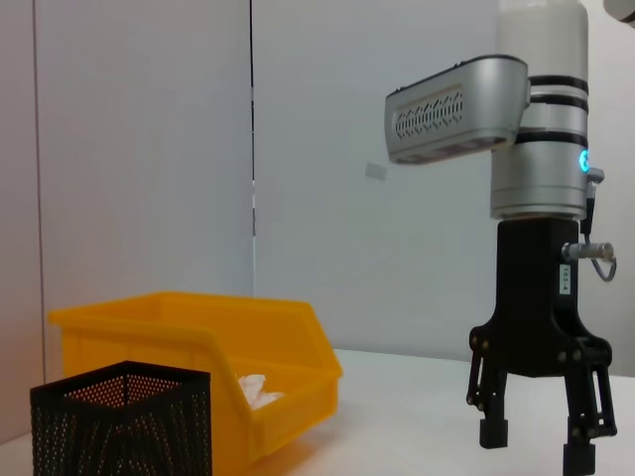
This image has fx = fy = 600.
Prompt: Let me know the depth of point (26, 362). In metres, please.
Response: 0.563

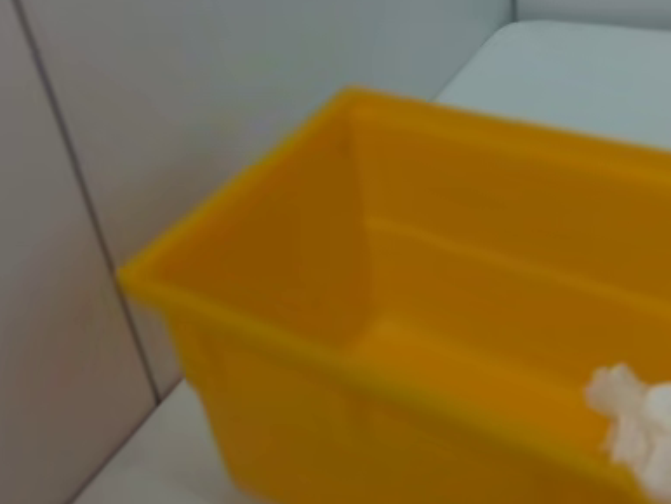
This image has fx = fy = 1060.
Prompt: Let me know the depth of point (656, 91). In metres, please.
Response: 0.615

